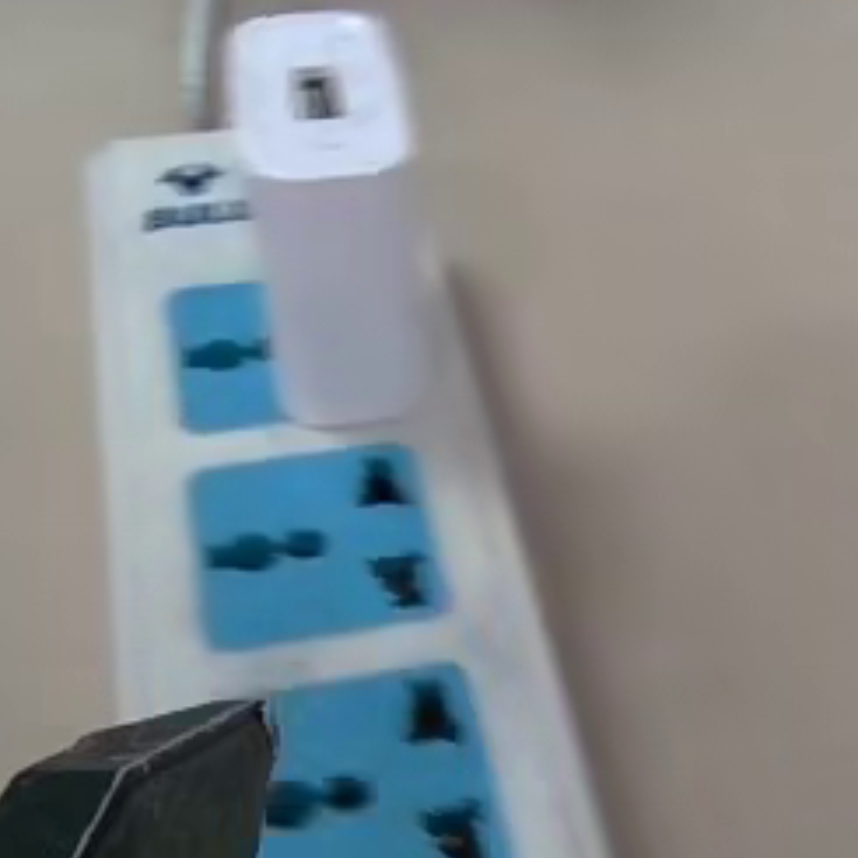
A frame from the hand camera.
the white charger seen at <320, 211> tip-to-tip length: 2.4 in.
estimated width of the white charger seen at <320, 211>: 0.9 in.
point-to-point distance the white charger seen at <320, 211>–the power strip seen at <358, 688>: 2.5 in.
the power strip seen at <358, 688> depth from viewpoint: 7.4 in.
